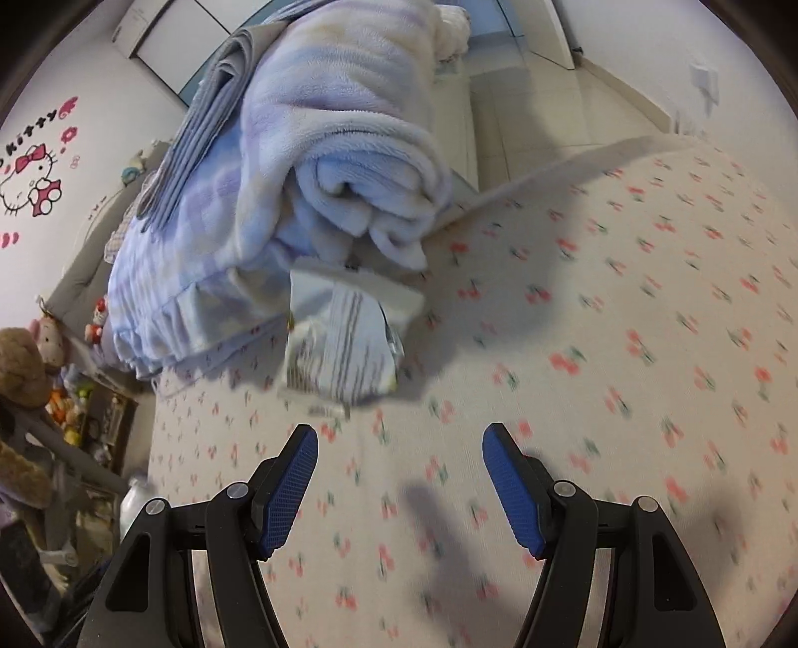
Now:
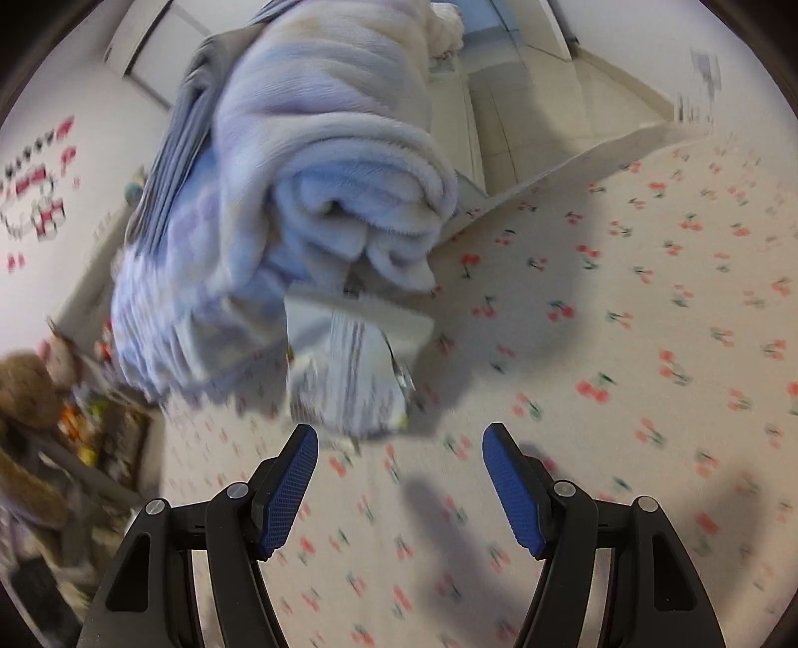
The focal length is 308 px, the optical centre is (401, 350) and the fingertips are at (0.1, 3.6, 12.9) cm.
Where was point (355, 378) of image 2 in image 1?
[351, 345]
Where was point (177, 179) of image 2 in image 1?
[195, 157]
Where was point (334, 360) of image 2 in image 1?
[332, 327]
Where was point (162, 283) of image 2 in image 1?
[169, 256]
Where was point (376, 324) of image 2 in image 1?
[373, 295]
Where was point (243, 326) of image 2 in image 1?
[246, 299]
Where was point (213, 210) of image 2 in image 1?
[229, 187]
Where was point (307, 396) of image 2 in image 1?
[304, 361]
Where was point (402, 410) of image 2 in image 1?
[392, 374]
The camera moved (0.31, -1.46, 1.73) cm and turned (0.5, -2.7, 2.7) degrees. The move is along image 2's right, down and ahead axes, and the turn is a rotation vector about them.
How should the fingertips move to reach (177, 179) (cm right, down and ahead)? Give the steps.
In image 1: (195, 157)
Lens distortion: significant, but it mostly cancels in the depth
With the camera's turn undone = (195, 157) rotated by (-0.5, 2.7, -2.7) degrees = (208, 176)
Shift in x = 208 - 177 = 31 px
Pixels from centre = 208 - 401 = -193 px
Depth = (focal length · move right - pixels from centre · move ahead) / shift = (308 · 0.31 - (-193) · 1.73) / 31 = (95.48 - (-333.89)) / 31 = 429.37 / 31 = 13.9 cm
Right of the camera ≈ -14.8 cm
Down from the camera ≈ -11.4 cm
From the fingertips = (right, down, depth) - fingertips = (-14.8, -11.4, 13.9) - (0.1, 3.6, 12.9) = (-14.9, -15.0, 1.0) cm
Between the fingers? no
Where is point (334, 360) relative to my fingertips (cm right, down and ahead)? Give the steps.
In image 1: (332, 327)
Lens distortion: small
With the camera's turn undone = (332, 327) rotated by (-0.5, 2.7, -2.7) degrees = (346, 333)
Shift in y = 333 - 360 = -27 px
Pixels from centre = 333 - 350 = -17 px
Depth = (focal length · move down - pixels from centre · move ahead) / shift = (308 · (-1.46) - (-17) · 1.73) / (-27) = (-449.68 - (-29.41)) / (-27) = -420.27 / (-27) = 15.6 cm
Right of the camera = (x - centre x) · depth / focal length = (334 - 401) · 15.6 / 308 = -3.4 cm
Down from the camera = (y - centre y) · depth / focal length = (360 - 350) · 15.6 / 308 = 0.5 cm
From the fingertips = (right, down, depth) - fingertips = (-3.4, 0.5, 15.6) - (0.1, 3.6, 12.9) = (-3.5, -3.1, 2.7) cm
Between the fingers? no
